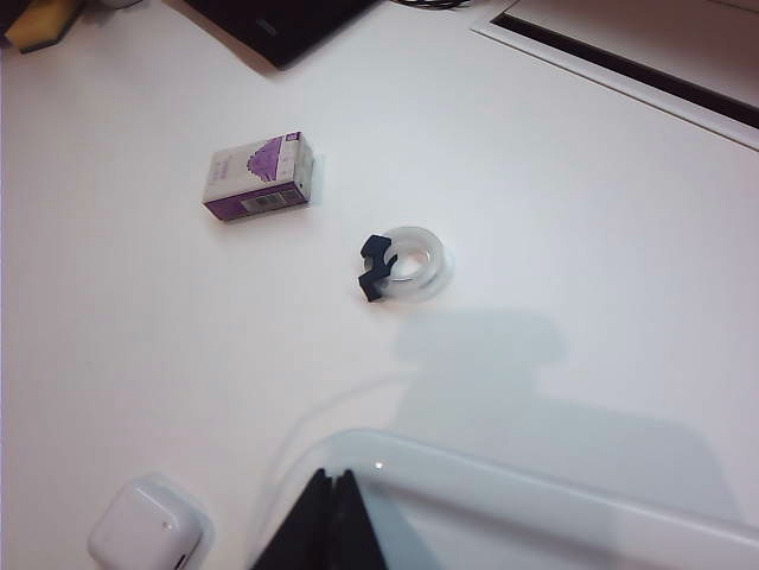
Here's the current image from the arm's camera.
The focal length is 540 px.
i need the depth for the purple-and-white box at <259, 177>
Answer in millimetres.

391 millimetres.

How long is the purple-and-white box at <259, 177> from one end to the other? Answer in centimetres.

8 centimetres.

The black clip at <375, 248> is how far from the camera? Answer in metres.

0.33 metres.

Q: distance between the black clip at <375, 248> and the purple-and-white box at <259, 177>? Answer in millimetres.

118 millimetres.

